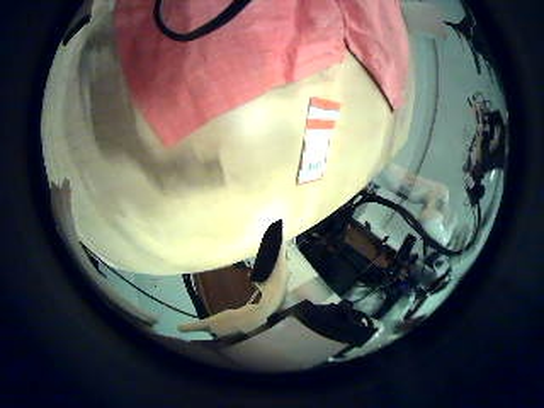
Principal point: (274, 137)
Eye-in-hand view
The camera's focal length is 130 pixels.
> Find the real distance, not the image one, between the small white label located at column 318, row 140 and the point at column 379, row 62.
Taking depth into account, the small white label located at column 318, row 140 and the point at column 379, row 62 are 13.6 centimetres apart.
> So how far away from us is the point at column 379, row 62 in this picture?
Looking through the camera, the point at column 379, row 62 is about 11.8 centimetres away.
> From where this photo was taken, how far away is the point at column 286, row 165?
The point at column 286, row 165 lies at roughly 11.6 centimetres from the camera.
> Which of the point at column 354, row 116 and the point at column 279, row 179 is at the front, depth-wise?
Looking at the point at column 354, row 116 and the point at column 279, row 179, what sits nearer the lens is the point at column 279, row 179.
